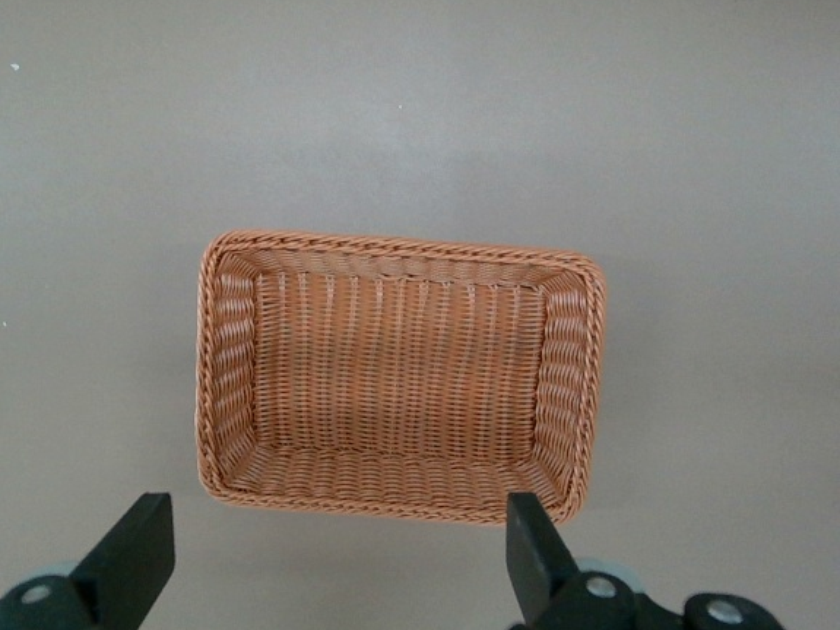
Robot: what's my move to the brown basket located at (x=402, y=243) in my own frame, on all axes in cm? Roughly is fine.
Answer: right: 3, up: 7, forward: 31
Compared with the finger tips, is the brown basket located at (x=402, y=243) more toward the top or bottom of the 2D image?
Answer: top
